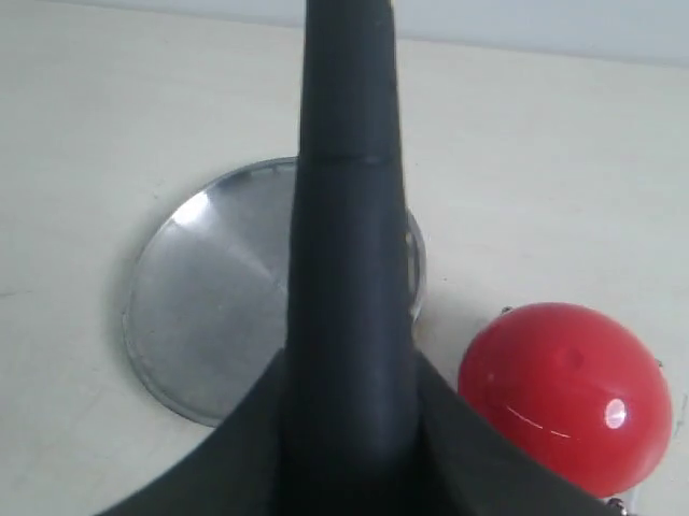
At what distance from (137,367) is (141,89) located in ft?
0.97

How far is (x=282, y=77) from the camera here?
0.48 m

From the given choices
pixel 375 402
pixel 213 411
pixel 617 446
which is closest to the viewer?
pixel 375 402

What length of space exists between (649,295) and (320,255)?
28.7 cm

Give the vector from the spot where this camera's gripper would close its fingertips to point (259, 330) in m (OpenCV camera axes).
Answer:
(-0.054, 0.026, 0.218)

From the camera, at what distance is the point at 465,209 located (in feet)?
1.19

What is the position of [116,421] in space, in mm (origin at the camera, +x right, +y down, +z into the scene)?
(-137, 112, 324)

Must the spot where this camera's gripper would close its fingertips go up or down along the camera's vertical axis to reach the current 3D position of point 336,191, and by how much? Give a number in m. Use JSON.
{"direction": "up", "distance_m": 0.041}

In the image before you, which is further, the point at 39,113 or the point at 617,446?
the point at 39,113

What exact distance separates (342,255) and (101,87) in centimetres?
52.7

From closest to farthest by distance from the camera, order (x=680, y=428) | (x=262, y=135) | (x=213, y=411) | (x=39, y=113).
(x=680, y=428) < (x=213, y=411) < (x=262, y=135) < (x=39, y=113)

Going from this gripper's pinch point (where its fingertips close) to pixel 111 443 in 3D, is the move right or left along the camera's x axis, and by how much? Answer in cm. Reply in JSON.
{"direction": "left", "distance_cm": 13.9}

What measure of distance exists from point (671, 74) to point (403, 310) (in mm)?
411

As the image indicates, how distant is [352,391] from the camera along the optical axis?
0.251 feet

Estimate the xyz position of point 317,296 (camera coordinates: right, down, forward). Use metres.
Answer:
(-0.004, 0.009, 0.081)

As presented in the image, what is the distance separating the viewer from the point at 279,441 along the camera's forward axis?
78 millimetres

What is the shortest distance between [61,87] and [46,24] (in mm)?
137

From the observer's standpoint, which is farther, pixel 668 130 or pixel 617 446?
pixel 668 130

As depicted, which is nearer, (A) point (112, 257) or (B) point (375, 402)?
(B) point (375, 402)

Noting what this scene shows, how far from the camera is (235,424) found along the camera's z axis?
0.265ft

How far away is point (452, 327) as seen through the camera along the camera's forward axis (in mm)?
317

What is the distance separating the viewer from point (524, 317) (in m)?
0.24

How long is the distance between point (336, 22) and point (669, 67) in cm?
40.1

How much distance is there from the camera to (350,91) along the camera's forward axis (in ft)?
0.30

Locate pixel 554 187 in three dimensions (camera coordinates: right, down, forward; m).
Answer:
(0.143, -0.034, 0.358)

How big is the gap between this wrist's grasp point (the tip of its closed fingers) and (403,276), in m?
0.04

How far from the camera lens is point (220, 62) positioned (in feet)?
1.68
